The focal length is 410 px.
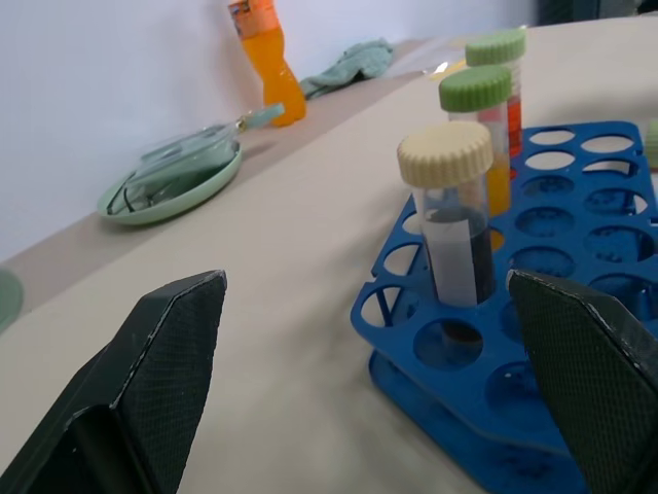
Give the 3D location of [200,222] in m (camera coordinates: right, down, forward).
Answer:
(-0.139, -0.029, 0.445)

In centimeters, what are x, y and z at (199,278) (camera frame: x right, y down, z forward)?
(-2.8, 0.6, 8.9)

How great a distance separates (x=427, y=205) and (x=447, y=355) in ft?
0.214

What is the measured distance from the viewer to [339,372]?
222 mm

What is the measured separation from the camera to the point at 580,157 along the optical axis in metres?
0.243

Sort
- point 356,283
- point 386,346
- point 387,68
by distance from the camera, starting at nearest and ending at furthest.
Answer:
1. point 386,346
2. point 356,283
3. point 387,68

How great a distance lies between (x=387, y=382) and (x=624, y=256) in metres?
0.123

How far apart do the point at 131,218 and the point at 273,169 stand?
178 mm

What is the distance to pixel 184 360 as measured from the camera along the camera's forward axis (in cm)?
7.5

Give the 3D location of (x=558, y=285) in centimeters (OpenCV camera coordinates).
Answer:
(4.6, 0.7, 8.1)

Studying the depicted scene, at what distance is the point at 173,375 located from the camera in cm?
7.1

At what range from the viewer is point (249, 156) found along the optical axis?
570mm

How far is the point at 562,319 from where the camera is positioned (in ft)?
0.252

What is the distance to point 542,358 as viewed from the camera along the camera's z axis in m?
0.086

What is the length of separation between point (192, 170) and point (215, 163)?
0.027 metres

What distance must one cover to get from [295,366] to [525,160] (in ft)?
0.642

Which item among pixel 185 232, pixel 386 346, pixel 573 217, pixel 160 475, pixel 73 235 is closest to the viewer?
pixel 160 475

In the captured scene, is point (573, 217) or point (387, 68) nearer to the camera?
point (573, 217)

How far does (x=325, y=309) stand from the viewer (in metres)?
0.267

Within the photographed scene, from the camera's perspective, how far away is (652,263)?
0.537ft

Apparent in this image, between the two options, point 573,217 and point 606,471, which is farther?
point 573,217

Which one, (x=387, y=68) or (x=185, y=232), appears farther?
(x=387, y=68)
